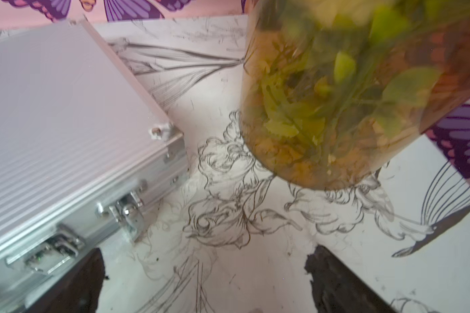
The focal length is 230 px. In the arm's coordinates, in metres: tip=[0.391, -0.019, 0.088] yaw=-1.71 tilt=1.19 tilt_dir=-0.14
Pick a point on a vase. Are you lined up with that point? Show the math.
Vase: pixel (343, 91)
Where the gripper would land if lowered straight down: (208, 294)
Gap right in the picture ≈ 0.075 m
Gap up in the picture ≈ 0.075 m
Picture right, in the arm's axes = (cos(yaw), sin(yaw)) = (cos(-1.71), sin(-1.71)) = (-0.139, -0.990)
Picture up, in the arm's axes = (-sin(yaw), cos(yaw)) = (0.990, -0.139)
Move = gap right × picture right + gap up × picture up = 0.075 × (-0.139, -0.990) + 0.075 × (0.990, -0.139) = (0.064, -0.085) m
New position = tip + move = (0.391, -0.019) + (0.064, -0.085) = (0.455, -0.104) m
Length of the move = √(0.064² + (-0.085)²) = 0.106 m
Lined up (within 0.02 m)? 0.106 ≥ 0.02, so no
